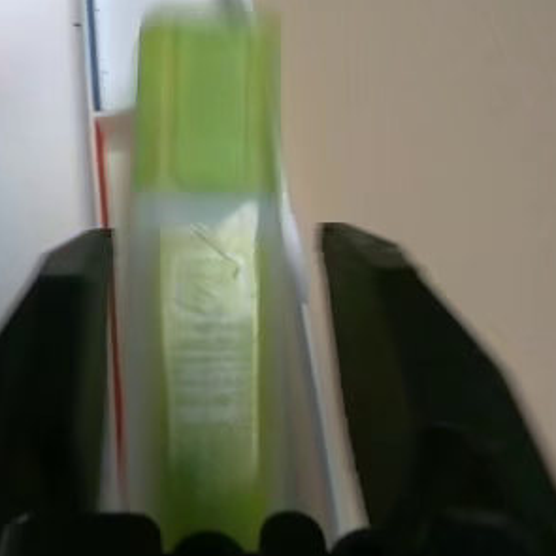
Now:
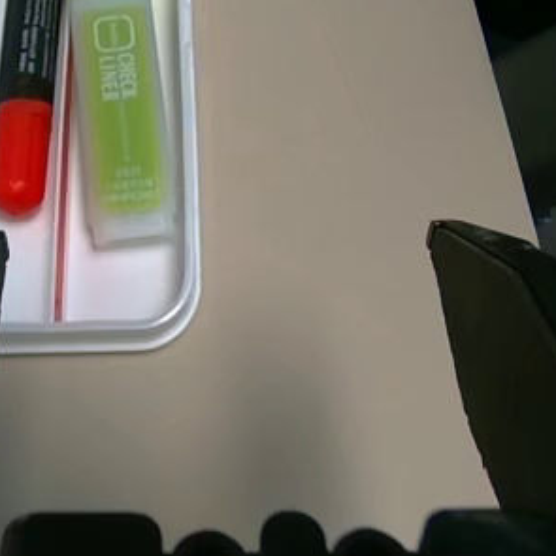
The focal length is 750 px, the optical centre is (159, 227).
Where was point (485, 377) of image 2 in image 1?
on the gripper
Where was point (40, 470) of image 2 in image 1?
out of view
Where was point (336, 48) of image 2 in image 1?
[514, 242]
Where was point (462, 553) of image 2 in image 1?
on the gripper
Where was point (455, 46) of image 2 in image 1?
out of view
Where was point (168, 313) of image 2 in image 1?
out of view
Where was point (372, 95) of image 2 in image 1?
out of view
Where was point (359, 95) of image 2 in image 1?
out of view
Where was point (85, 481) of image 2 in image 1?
out of view
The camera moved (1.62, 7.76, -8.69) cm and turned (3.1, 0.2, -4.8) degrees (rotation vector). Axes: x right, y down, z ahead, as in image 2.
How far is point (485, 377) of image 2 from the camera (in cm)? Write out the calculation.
Match in image 1: it moves with the camera, so can't triangulate
Estimated depth ≈ 10.3 cm
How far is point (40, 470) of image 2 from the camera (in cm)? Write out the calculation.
Match in image 1: out of view, so can't triangulate
Estimated depth ≈ 18.7 cm
